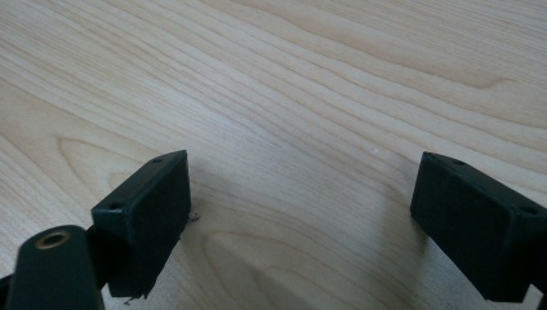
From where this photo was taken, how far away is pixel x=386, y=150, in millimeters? 117 mm
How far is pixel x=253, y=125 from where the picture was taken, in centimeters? 12.3 cm
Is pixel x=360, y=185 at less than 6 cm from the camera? no
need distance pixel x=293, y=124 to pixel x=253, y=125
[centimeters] 1.7 cm
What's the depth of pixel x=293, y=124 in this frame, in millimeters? 123 mm
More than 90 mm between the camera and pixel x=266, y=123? yes
